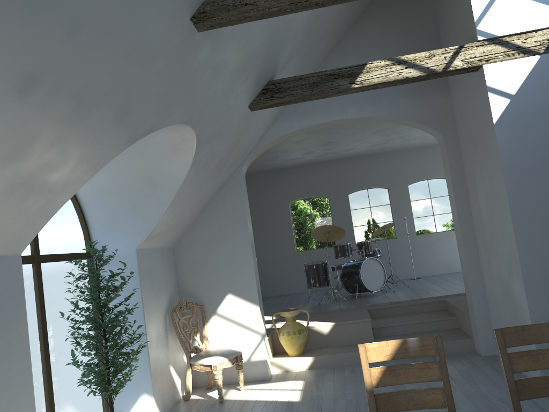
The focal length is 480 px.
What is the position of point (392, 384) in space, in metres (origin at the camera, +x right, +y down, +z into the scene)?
(0.66, 1.00, 2.65)

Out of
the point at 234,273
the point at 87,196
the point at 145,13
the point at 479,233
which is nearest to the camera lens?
the point at 145,13

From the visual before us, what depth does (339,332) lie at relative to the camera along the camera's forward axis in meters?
6.58

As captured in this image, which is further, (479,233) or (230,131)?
(479,233)

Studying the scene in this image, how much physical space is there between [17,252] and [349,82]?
3.35 m

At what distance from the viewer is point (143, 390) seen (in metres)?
4.95

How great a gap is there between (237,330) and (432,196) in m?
6.66

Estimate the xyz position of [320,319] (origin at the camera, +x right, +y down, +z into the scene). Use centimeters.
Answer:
(68, 168, 701)

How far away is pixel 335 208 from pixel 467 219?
542 cm

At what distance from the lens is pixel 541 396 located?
8.30ft

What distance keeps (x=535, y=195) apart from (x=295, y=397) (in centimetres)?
318

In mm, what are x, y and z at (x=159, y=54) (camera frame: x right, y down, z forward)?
(-717, -941, 2966)

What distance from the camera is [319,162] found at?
438 inches

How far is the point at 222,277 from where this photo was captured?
6.12 metres

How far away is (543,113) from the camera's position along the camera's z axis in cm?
453

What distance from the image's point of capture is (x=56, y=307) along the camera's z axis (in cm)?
438

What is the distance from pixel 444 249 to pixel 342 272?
3.12 m

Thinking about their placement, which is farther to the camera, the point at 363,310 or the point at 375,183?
the point at 375,183

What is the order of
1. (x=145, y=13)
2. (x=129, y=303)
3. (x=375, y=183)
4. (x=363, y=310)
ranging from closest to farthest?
(x=145, y=13), (x=129, y=303), (x=363, y=310), (x=375, y=183)

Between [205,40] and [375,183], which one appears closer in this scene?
[205,40]

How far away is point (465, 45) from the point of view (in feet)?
15.4

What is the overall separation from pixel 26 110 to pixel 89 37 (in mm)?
476

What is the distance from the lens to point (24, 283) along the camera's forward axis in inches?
158
